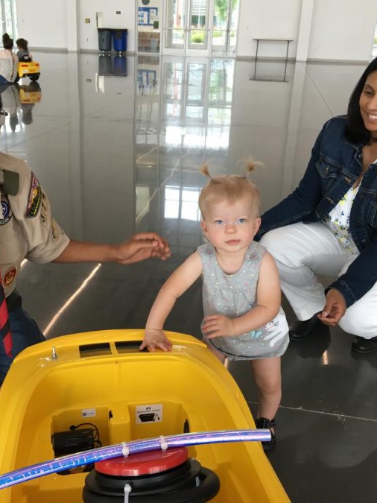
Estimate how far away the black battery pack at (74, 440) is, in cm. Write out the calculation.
Edge pixels: (52, 446), (95, 436)
Real span ≈ 10.2 cm
Span in the image = √((95 − 52)² + (446 − 436)²) = 44 px
Focal length ≈ 520 px
Depth = focal length × real span / span in the image = 520 × 10.2 / 44 = 120.5 cm
